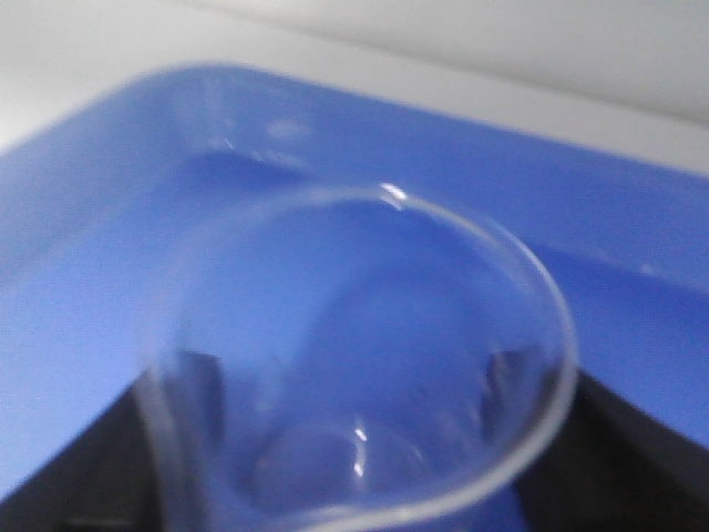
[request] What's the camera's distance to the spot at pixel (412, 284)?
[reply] In camera coordinates, the spot at pixel (412, 284) has a depth of 18.4 centimeters.
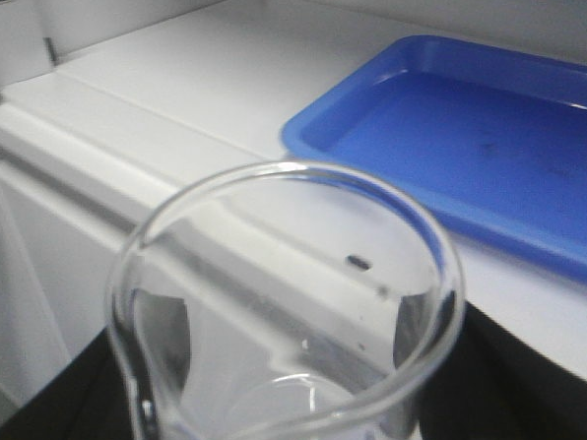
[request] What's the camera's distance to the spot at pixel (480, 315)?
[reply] In camera coordinates, the spot at pixel (480, 315) has a depth of 9.5 centimeters.
